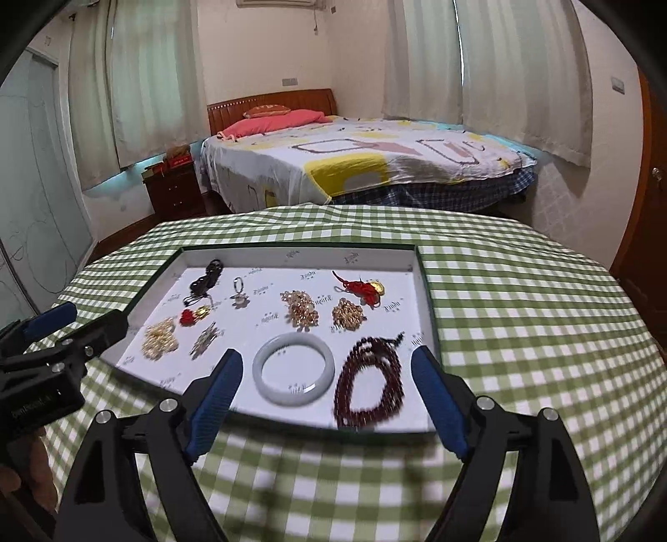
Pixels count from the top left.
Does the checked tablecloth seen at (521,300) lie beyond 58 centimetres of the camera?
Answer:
No.
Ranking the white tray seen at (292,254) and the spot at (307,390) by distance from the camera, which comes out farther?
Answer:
white tray seen at (292,254)
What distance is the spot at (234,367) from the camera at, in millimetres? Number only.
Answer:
107
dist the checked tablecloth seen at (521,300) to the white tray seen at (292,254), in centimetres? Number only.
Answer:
29.4
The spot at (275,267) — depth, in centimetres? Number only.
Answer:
32.9
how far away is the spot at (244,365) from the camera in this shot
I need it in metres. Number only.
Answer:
0.217
